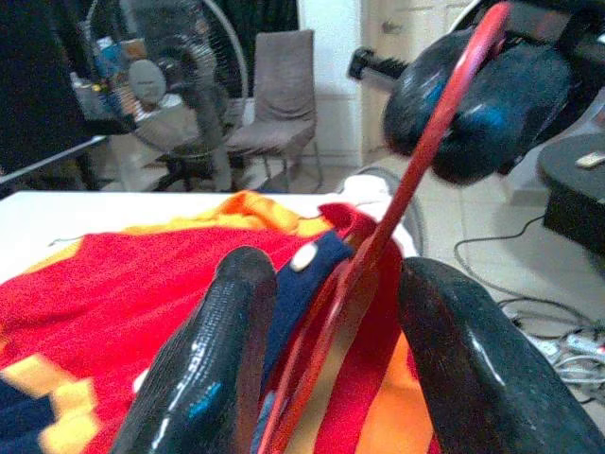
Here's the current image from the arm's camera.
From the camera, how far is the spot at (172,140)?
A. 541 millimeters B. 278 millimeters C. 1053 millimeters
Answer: C
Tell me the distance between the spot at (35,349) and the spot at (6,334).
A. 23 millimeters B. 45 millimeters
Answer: B
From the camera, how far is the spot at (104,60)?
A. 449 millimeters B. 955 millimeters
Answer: B
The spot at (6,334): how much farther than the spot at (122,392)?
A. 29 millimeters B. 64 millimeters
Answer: B
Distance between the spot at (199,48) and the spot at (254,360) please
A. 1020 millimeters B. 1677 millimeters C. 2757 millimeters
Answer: A
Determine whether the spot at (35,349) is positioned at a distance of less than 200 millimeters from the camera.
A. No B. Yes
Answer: A
